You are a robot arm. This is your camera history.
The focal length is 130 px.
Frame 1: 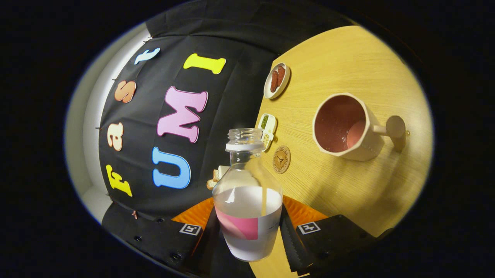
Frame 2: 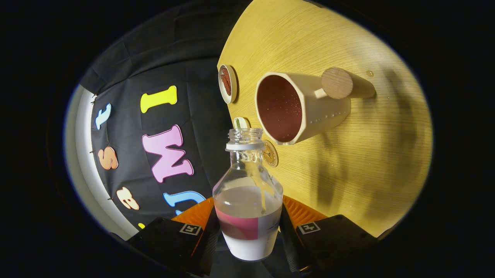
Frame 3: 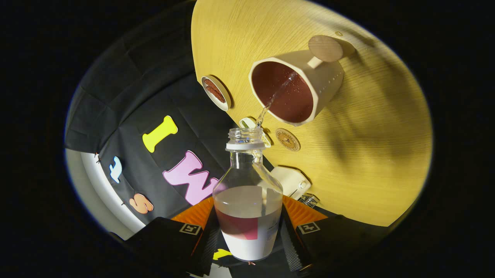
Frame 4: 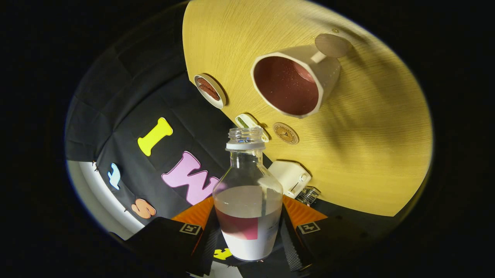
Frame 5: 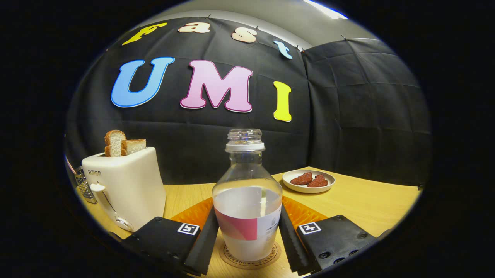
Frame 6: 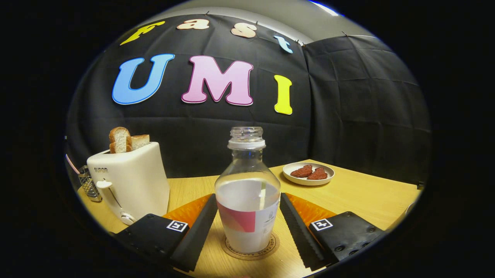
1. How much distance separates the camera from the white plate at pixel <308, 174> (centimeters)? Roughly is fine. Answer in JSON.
{"result_cm": 44}
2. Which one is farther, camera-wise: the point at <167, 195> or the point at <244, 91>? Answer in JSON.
{"result": "point at <244, 91>"}
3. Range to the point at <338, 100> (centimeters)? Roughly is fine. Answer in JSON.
{"result_cm": 78}
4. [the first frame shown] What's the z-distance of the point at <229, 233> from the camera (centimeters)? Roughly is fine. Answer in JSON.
{"result_cm": 9}
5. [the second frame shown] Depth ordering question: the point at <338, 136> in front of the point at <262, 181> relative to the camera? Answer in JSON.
{"result": false}
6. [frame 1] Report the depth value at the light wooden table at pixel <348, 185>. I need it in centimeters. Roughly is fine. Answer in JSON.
{"result_cm": 18}
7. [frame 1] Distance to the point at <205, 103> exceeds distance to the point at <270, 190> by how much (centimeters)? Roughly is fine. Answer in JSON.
{"result_cm": 59}
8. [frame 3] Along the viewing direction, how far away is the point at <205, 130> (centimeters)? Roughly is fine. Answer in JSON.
{"result_cm": 76}
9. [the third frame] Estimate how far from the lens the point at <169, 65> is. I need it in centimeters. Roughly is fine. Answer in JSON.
{"result_cm": 60}
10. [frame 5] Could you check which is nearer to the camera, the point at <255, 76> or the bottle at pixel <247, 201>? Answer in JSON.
{"result": "bottle at pixel <247, 201>"}
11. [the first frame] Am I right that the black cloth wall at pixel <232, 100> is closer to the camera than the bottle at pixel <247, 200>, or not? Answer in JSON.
{"result": false}
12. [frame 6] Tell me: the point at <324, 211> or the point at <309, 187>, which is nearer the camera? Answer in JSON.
{"result": "point at <324, 211>"}
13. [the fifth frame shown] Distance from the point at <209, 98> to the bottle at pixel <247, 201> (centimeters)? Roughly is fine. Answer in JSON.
{"result_cm": 51}
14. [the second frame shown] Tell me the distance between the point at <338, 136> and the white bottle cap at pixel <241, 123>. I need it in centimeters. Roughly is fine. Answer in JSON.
{"result_cm": 41}
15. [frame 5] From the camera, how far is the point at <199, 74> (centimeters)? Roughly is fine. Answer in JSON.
{"result_cm": 44}
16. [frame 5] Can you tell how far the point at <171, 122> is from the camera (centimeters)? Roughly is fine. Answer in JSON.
{"result_cm": 40}
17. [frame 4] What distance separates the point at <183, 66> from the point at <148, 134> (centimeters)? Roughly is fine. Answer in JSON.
{"result_cm": 68}
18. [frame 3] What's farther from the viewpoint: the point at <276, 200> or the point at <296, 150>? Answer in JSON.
{"result": "point at <296, 150>"}
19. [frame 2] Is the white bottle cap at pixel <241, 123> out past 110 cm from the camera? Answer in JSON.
{"result": false}
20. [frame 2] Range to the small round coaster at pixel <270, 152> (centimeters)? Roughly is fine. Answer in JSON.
{"result_cm": 40}
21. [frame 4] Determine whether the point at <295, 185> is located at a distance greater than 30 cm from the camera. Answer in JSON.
{"result": true}
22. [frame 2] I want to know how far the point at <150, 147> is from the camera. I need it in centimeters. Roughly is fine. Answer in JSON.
{"result_cm": 61}
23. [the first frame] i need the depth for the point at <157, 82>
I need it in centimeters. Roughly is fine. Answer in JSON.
{"result_cm": 57}
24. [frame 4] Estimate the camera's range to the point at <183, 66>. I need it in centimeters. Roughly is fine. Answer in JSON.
{"result_cm": 73}
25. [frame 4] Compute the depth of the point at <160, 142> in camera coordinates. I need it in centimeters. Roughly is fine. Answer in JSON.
{"result_cm": 68}
